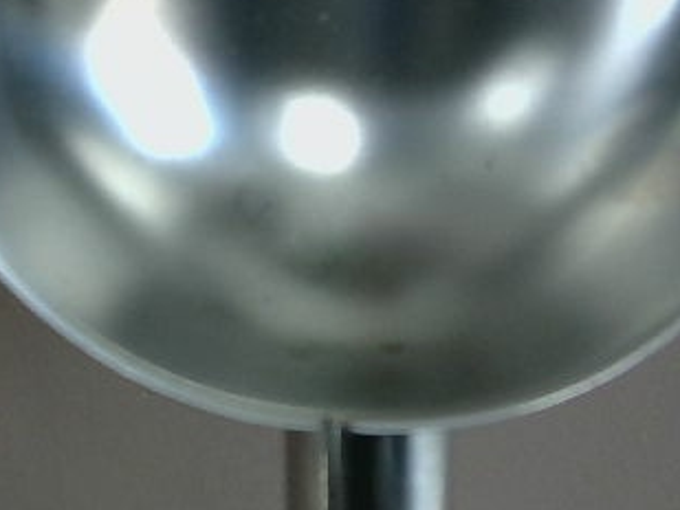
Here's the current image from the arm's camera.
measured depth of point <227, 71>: 13.0 cm
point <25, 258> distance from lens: 11.8 cm
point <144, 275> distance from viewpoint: 12.2 cm
